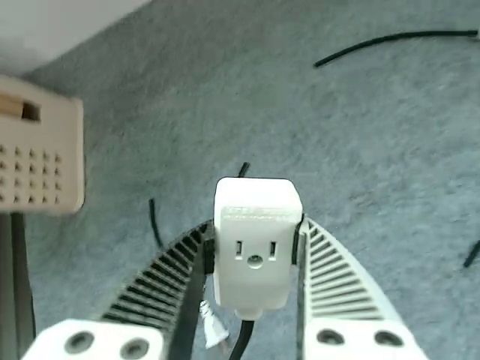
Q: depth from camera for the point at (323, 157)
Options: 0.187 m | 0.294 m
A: 0.294 m
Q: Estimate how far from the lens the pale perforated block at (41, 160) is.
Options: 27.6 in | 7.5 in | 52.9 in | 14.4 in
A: 14.4 in
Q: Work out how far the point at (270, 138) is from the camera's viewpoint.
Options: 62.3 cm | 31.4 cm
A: 31.4 cm
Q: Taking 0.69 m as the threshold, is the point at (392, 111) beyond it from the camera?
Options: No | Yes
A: No
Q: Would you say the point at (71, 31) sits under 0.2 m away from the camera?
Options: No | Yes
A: No
